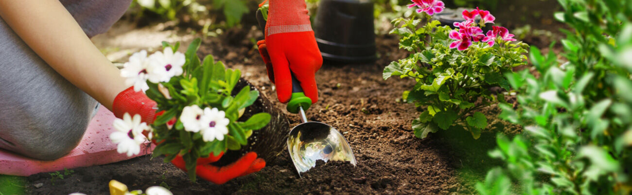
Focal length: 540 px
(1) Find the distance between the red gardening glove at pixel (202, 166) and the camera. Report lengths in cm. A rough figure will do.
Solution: 77 centimeters
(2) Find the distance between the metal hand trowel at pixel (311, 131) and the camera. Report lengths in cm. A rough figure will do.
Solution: 95 centimeters
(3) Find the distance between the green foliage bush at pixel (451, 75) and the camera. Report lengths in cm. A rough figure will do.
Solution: 89 centimeters
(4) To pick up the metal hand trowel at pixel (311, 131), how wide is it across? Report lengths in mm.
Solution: 74 millimeters
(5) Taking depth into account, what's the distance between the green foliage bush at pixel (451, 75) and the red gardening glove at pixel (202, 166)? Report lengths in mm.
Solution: 422 millimeters
